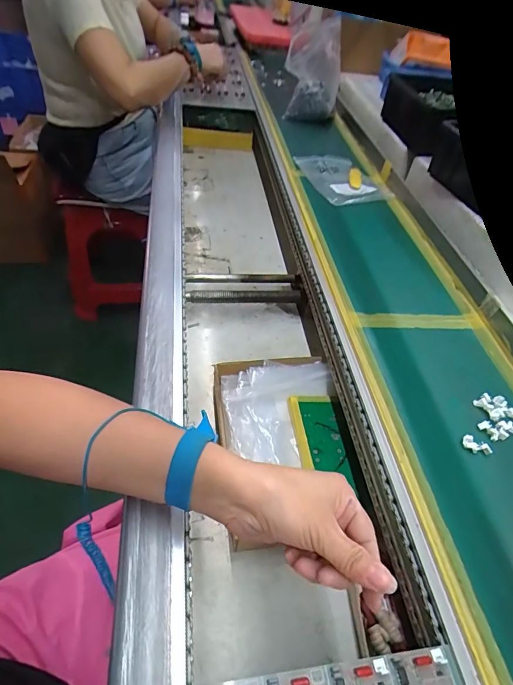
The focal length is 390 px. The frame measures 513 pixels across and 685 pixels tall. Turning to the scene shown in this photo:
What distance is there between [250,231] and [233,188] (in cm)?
14.4

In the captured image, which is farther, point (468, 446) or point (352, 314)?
point (352, 314)

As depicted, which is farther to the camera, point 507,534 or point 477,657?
point 507,534

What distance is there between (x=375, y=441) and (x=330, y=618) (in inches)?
6.84

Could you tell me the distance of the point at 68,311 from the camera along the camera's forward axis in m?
1.668

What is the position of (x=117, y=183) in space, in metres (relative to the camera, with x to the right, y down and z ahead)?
(-0.392, -0.448, 1.114)

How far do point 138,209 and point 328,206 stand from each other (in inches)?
29.96

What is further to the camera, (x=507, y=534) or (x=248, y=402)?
(x=248, y=402)

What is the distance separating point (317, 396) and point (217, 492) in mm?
265

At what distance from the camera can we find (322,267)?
54.7 cm

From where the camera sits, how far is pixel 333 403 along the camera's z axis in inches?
19.98

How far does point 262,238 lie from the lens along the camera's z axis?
764mm

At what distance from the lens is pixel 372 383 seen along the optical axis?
1.403 ft

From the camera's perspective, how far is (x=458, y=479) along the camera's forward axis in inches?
14.60

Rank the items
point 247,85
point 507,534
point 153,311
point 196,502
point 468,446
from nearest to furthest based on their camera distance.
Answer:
point 196,502 → point 507,534 → point 468,446 → point 153,311 → point 247,85

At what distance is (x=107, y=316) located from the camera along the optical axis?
62.18 inches

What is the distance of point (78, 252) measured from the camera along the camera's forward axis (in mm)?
1390

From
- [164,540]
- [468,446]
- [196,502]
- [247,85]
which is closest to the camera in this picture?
[196,502]

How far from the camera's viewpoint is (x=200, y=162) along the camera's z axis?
3.152 ft

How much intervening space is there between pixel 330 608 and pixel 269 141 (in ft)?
2.544

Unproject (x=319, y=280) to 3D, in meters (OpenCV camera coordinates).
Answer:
(0.086, -0.086, 0.545)

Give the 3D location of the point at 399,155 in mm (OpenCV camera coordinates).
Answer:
(267, -350, 738)

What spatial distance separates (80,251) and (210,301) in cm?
98.3
